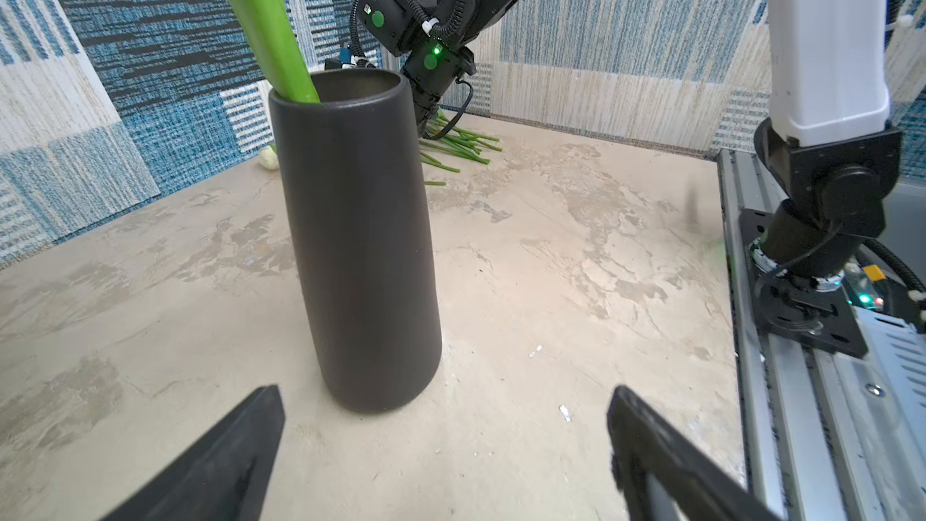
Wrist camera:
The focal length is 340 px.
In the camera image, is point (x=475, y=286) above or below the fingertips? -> Above.
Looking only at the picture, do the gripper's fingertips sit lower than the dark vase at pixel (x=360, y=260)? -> Yes.
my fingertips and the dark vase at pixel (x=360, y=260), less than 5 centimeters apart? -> No.
